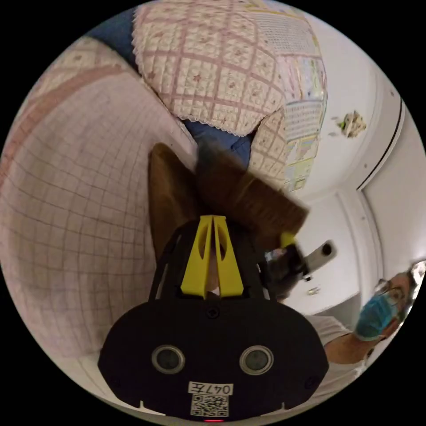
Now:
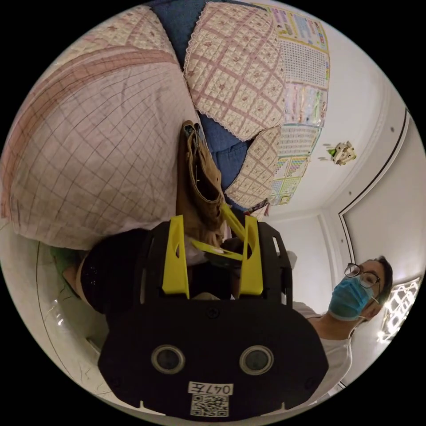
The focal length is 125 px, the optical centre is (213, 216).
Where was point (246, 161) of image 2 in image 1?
[252, 159]
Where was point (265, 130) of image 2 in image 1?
[267, 117]
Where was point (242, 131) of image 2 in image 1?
[239, 126]
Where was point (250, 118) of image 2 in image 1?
[245, 107]
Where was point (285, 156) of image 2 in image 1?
[293, 139]
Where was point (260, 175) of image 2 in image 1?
[271, 169]
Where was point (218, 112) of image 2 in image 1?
[203, 112]
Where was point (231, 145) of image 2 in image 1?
[231, 144]
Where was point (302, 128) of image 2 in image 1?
[306, 105]
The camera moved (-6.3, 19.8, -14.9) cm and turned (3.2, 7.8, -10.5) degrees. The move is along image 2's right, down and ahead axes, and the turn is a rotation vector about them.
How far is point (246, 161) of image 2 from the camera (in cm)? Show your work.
Match in image 1: (252, 159)
Lens distortion: too large to triangulate
Estimated depth ~ 138.2 cm
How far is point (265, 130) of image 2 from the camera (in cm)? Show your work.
Match in image 1: (267, 117)
Lens distortion: too large to triangulate
Estimated depth ~ 112.7 cm
